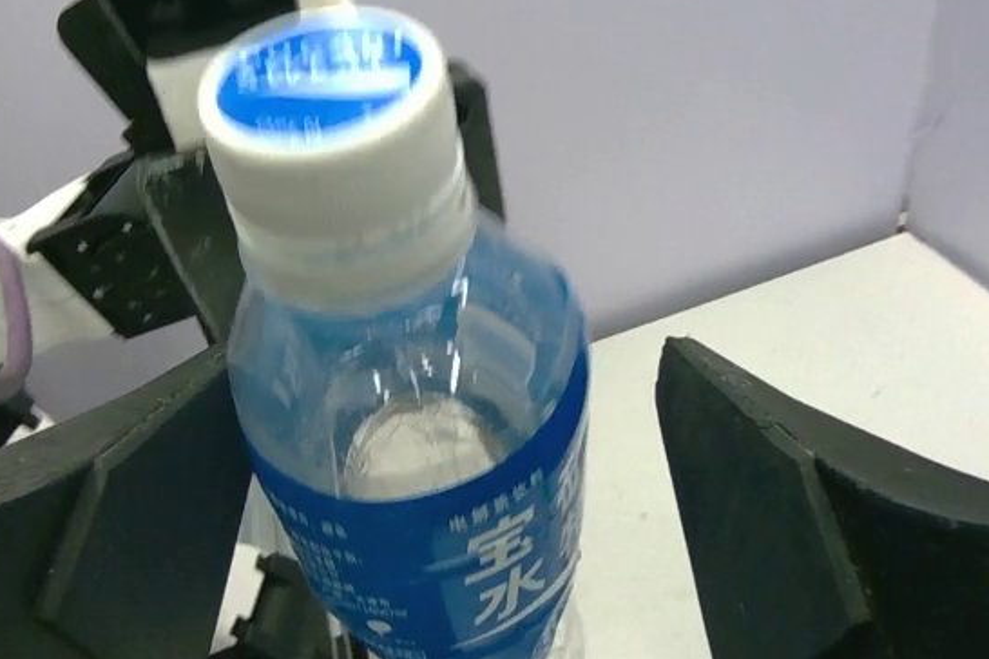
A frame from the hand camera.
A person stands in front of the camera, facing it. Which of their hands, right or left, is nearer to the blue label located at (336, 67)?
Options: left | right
right
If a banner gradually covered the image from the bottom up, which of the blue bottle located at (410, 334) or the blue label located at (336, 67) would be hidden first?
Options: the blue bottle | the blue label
the blue bottle
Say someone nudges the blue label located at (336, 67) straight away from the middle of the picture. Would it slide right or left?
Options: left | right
left
